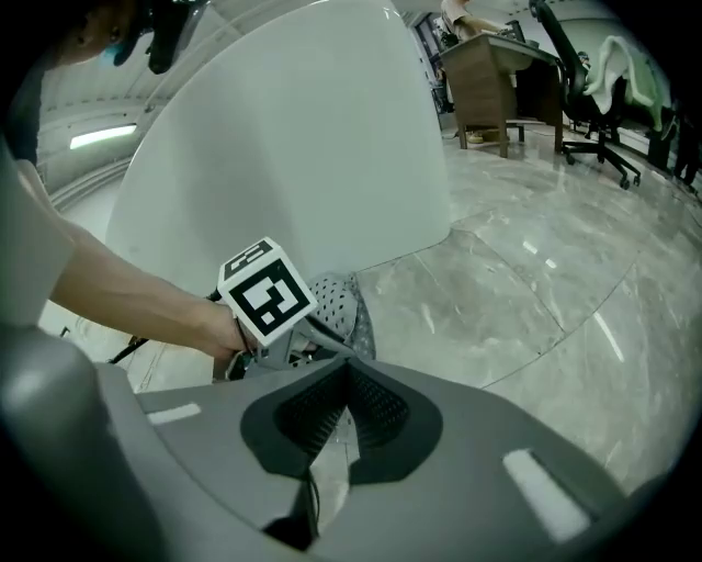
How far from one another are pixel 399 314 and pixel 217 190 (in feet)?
1.464

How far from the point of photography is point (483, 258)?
1.055 ft

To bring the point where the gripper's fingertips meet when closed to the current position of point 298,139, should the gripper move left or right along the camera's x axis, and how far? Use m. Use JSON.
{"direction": "left", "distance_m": 0.082}

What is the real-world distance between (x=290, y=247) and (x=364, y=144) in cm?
26.6

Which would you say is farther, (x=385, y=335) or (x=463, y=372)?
(x=385, y=335)

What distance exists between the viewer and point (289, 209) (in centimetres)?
31.1

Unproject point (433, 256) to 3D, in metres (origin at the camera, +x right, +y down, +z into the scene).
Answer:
(0.205, -0.047, 0.382)

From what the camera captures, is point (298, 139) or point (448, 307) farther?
point (448, 307)

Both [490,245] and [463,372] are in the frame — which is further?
[490,245]

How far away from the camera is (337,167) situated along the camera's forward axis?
27.1cm

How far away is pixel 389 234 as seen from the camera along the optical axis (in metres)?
0.369

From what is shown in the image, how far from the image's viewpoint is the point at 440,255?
1.234 feet

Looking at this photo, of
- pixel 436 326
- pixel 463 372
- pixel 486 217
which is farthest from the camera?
pixel 486 217

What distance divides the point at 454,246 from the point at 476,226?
0.364 feet

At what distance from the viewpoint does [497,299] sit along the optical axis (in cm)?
25.4

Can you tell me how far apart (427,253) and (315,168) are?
1.050ft

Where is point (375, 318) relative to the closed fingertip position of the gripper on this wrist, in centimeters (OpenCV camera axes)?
(5.8, 3.6, 22.3)

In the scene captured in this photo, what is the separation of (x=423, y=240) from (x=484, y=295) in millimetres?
190

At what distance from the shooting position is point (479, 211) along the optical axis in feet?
1.392

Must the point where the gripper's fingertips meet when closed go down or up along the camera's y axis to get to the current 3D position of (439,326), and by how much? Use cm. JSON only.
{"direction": "down", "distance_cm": 4.0}

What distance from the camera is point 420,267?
378mm

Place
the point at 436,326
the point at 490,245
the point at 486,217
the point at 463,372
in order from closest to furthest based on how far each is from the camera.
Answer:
1. the point at 463,372
2. the point at 436,326
3. the point at 490,245
4. the point at 486,217

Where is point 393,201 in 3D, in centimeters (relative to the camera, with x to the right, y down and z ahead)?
(8.7, -15.1, 31.7)

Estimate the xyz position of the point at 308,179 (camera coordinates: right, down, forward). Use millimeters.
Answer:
(-78, -178, 278)

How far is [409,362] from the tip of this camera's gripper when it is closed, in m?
0.201

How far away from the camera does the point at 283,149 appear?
0.781 ft

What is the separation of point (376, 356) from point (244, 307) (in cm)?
23.4
